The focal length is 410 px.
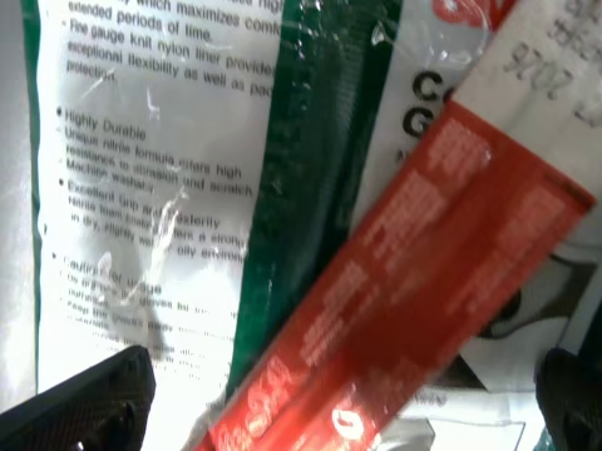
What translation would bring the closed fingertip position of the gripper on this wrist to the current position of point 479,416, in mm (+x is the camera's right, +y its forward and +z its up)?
(36, 3, -14)

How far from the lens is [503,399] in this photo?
95 millimetres

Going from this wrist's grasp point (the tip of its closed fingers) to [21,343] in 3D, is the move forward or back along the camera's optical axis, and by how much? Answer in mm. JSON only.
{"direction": "forward", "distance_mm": 20}

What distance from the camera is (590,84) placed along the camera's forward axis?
68mm

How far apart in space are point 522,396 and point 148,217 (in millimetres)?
98

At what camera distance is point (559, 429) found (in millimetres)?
80

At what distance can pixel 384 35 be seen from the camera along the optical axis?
0.077 meters

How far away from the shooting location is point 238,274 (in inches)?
3.82

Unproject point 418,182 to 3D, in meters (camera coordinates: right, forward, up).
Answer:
(0.023, 0.078, 0.008)

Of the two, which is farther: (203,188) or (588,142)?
(203,188)

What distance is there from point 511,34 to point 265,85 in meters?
0.047

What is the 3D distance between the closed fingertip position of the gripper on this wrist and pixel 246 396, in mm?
24

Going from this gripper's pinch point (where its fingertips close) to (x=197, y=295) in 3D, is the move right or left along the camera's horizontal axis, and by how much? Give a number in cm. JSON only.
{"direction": "left", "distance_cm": 3.3}

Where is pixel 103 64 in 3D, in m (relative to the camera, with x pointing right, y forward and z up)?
(-0.040, 0.087, 0.033)

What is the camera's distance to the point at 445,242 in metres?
0.078

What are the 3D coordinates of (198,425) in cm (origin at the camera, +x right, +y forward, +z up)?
(-2.7, 11.2, -5.3)

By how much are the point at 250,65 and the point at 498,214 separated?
5.7cm

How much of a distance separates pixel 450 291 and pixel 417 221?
1.6 cm

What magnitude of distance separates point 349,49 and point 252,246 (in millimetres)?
47

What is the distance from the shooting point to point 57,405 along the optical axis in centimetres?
7.0

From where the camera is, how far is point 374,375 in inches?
3.42

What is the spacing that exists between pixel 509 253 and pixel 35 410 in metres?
0.085

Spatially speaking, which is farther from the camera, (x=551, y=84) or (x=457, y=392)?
(x=457, y=392)

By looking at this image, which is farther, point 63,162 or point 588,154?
point 63,162

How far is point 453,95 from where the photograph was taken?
7.4 centimetres
